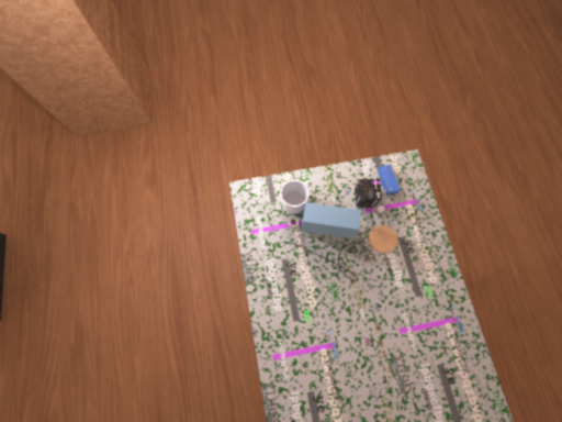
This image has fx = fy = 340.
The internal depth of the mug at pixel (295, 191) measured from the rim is 7.9 cm.
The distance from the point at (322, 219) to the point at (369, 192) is 17.9 cm.
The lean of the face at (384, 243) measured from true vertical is 90 deg.
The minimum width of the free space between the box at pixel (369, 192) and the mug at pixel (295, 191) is 14.9 cm.
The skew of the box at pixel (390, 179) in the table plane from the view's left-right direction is 78 deg.
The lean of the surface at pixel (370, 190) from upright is 90 deg.
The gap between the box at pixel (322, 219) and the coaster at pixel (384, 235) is 5.2 cm.
